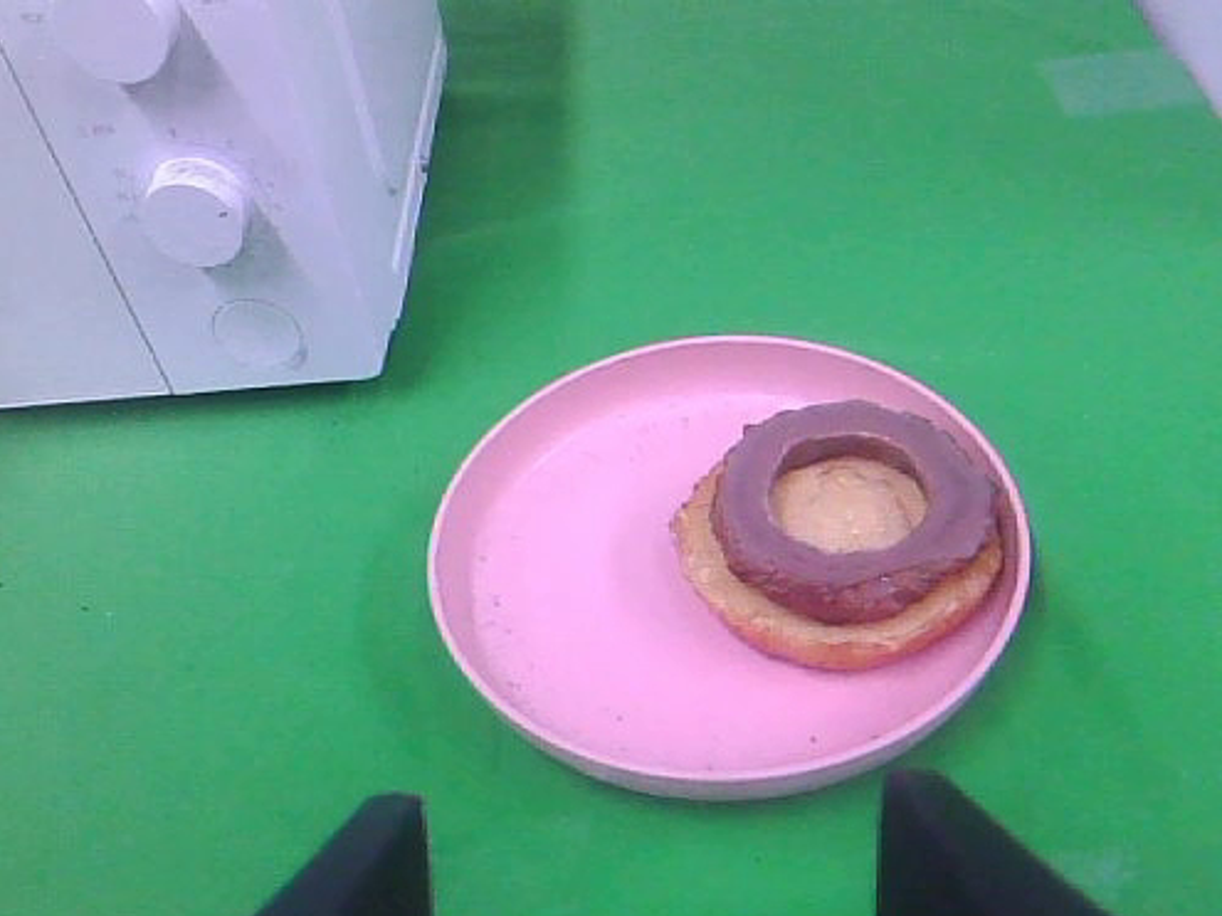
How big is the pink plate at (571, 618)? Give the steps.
Actual size ≈ 21.1 cm
Edges: (430, 567), (1028, 567)
Apparent size = 1028 - 430 = 598 px
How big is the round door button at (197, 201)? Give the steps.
Actual size ≈ 3.7 cm
Edges: (183, 260), (207, 162)
Apparent size = sqrt((207 - 183)^2 + (260 - 162)^2) = 101 px
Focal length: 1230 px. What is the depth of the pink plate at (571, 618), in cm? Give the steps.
Distance from the camera = focal length * actual size / apparent size = 1230 * 21.1 / 598 = 43.4 cm
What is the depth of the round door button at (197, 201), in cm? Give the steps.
Distance from the camera = focal length * actual size / apparent size = 1230 * 3.7 / 101 = 45.1 cm
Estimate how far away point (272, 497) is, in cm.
51.7
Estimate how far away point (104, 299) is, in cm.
48.9
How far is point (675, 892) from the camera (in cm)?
39.2
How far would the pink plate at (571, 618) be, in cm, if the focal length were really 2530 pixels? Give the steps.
Distance from the camera = focal length * actual size / apparent size = 2530 * 21.1 / 598 = 89.3 cm
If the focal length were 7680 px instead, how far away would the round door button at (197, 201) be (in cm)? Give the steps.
Distance from the camera = focal length * actual size / apparent size = 7680 * 3.7 / 101 = 281.3 cm
